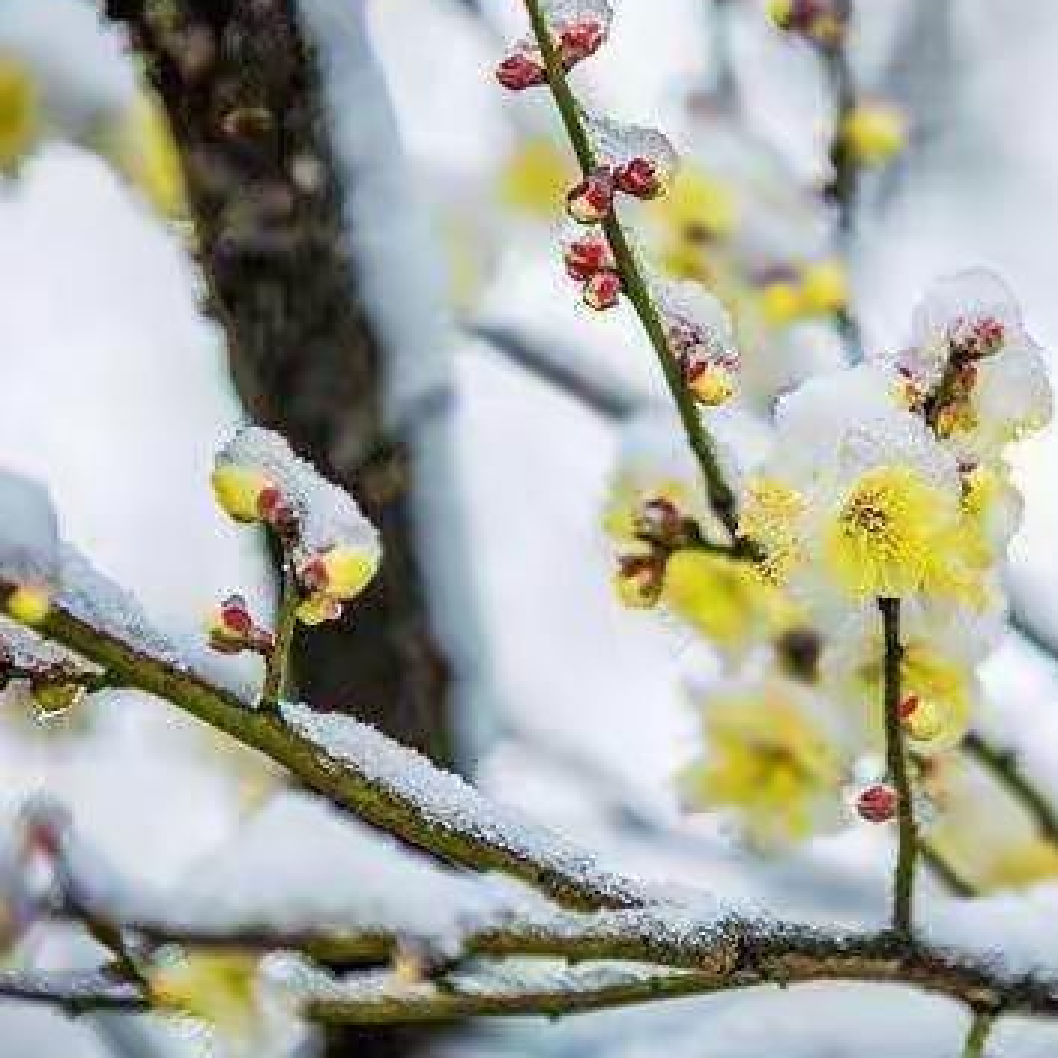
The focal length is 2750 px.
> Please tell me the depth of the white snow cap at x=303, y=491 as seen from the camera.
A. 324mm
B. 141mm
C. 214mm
A
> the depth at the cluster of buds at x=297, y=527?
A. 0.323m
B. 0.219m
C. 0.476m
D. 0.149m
A
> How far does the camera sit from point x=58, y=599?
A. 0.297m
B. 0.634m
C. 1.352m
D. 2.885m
A
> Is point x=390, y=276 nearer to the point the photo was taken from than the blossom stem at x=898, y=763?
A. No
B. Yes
A
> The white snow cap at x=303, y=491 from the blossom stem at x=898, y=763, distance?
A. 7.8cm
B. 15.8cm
A
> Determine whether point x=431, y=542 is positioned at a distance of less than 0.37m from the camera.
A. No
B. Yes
A
